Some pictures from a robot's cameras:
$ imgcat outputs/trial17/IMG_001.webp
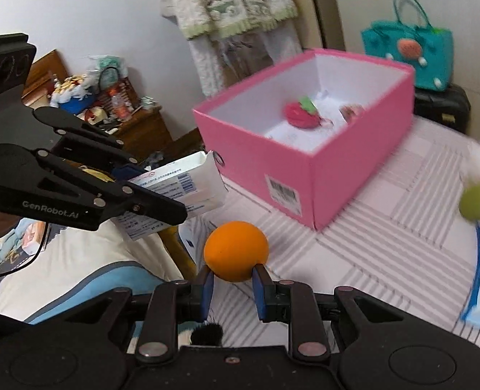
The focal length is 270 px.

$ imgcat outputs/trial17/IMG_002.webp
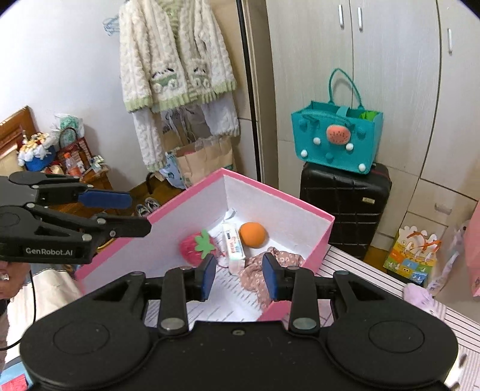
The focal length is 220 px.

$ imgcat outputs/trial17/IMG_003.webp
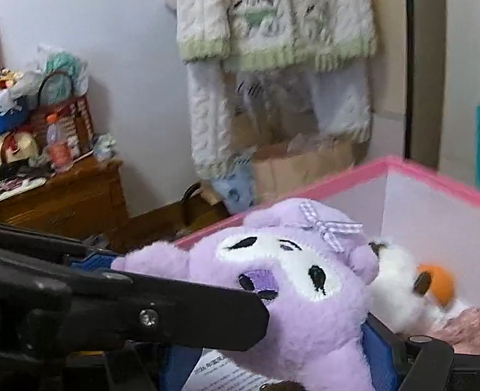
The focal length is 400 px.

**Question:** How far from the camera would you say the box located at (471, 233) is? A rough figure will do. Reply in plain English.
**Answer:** The camera is 29 centimetres from the box located at (471, 233).

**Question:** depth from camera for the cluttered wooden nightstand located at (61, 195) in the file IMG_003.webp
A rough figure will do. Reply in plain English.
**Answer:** Close to 114 centimetres.

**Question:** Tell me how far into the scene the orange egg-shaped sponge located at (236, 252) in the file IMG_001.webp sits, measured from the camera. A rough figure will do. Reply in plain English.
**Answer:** 14 centimetres, roughly.

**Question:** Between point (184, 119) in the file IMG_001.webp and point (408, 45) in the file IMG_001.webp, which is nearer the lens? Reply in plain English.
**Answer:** Point (408, 45) in the file IMG_001.webp is nearer.

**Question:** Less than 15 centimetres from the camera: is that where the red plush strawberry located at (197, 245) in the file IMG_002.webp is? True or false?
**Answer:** false

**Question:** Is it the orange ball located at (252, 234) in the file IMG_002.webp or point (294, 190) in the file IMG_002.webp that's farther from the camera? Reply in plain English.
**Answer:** Point (294, 190) in the file IMG_002.webp lies farther out.

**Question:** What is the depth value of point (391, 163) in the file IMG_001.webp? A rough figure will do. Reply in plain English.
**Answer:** It's about 34 centimetres away.

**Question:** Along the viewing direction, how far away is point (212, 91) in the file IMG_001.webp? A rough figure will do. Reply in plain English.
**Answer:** That's 119 centimetres.

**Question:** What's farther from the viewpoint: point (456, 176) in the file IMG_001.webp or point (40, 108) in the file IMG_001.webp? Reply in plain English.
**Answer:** It would be point (456, 176) in the file IMG_001.webp.

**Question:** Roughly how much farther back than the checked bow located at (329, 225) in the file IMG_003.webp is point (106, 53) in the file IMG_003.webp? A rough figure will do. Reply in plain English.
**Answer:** Around 123 centimetres deeper.

